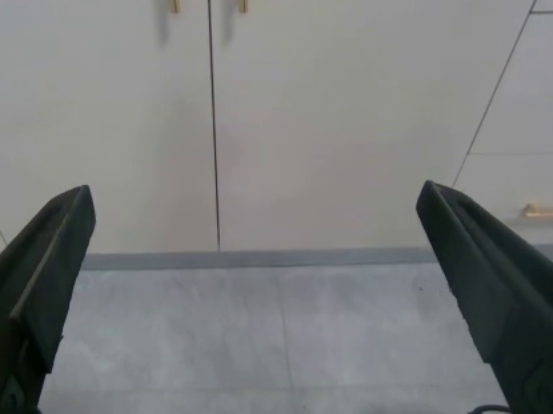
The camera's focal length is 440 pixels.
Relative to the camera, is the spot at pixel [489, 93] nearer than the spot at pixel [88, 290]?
yes
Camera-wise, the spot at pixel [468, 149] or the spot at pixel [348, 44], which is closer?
spot at pixel [348, 44]
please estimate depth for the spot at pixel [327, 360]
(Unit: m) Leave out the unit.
0.840
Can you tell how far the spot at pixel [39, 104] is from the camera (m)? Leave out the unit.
0.608
